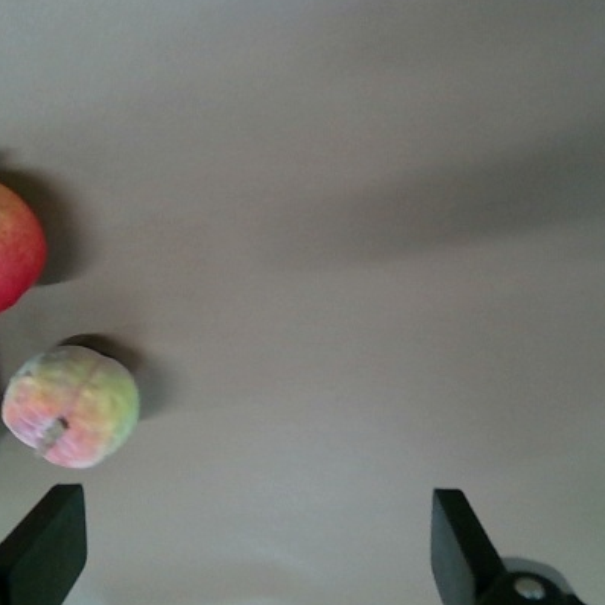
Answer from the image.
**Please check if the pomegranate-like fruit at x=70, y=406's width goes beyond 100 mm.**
No.

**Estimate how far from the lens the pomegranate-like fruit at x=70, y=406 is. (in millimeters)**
348

